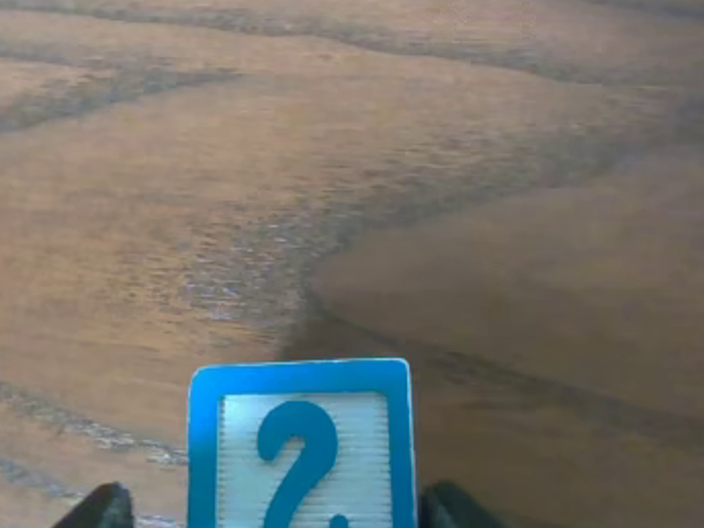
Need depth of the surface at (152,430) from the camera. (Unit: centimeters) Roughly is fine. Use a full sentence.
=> Relative to the camera, the surface at (152,430) sits at a depth of 12cm.
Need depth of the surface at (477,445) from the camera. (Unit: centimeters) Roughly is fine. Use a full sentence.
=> Relative to the camera, the surface at (477,445) sits at a depth of 11cm.
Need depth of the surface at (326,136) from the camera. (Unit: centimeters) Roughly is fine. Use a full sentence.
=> Relative to the camera, the surface at (326,136) sits at a depth of 13cm.
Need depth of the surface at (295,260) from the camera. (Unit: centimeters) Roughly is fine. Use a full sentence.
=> Relative to the camera, the surface at (295,260) sits at a depth of 12cm.
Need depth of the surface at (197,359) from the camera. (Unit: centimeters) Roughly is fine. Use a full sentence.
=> Relative to the camera, the surface at (197,359) sits at a depth of 12cm.
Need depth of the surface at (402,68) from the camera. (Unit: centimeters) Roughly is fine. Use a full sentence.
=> Relative to the camera, the surface at (402,68) sits at a depth of 13cm.
